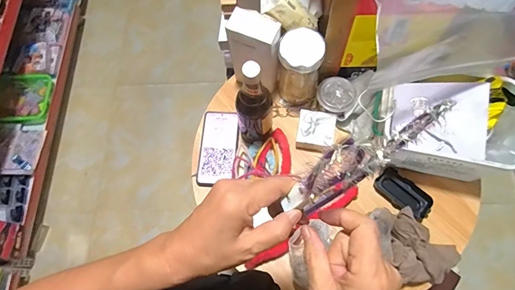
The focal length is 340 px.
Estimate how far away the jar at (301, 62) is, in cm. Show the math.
Opposite edges: (304, 27), (293, 106)
Physical size across the line of sight ≈ 16.0 cm
Size in pixels = √((304 - 293)² + (106 - 27)²) = 80 px
Distance from the camera = focal length × physical size / size in pixels = 340 × 16.0 / 80 = 68.0 cm
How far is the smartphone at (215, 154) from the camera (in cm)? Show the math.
Opposite edges: (220, 111), (211, 186)
Physical size across the line of sight ≈ 15.9 cm
Size in pixels = √((220 - 211)² + (186 - 111)²) = 76 px
Distance from the camera = focal length × physical size / size in pixels = 340 × 15.9 / 76 = 71.1 cm
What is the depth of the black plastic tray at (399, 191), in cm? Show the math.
Opposite edges: (379, 175), (428, 215)
Physical size across the line of sight ≈ 12.3 cm
Size in pixels = √((428 - 379)² + (215 - 175)²) = 63 px
Distance from the camera = focal length × physical size / size in pixels = 340 × 12.3 / 63 = 66.4 cm
